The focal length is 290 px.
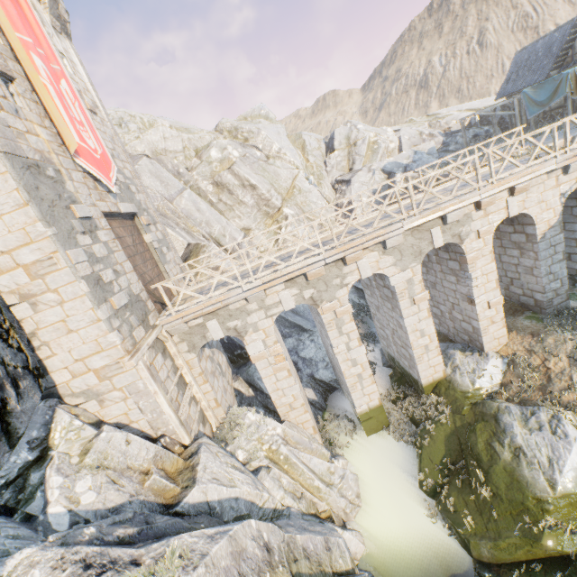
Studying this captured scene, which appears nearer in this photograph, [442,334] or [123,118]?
[442,334]

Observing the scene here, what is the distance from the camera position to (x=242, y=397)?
539 inches

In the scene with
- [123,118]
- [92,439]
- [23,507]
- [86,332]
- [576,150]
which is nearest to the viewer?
[23,507]

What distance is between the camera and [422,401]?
494 inches

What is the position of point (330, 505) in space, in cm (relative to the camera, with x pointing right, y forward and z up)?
(143, 984, -739)

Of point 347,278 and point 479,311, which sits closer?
point 347,278

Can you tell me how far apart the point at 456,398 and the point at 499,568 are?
497 centimetres

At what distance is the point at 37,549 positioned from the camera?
4.02 m

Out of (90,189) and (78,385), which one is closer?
(78,385)

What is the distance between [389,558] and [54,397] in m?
10.6

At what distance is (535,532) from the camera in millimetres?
7125

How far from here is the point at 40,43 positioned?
9.70 m

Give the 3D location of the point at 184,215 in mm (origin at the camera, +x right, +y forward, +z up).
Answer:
(-7050, 19531, 4974)

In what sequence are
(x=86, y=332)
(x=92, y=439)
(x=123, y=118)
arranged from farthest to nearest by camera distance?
(x=123, y=118), (x=86, y=332), (x=92, y=439)

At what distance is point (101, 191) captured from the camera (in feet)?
32.6

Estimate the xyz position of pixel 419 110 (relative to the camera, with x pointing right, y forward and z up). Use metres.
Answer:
(34.90, 76.75, 47.37)

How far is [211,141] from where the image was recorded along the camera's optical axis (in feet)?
82.8

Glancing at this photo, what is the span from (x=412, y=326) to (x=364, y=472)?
19.6 ft

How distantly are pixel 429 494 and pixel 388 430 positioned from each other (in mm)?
2938

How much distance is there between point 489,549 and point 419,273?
26.9 feet

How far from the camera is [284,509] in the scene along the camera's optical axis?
27.7 feet

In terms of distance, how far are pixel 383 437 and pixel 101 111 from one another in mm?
19120

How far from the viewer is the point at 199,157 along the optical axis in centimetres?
2466
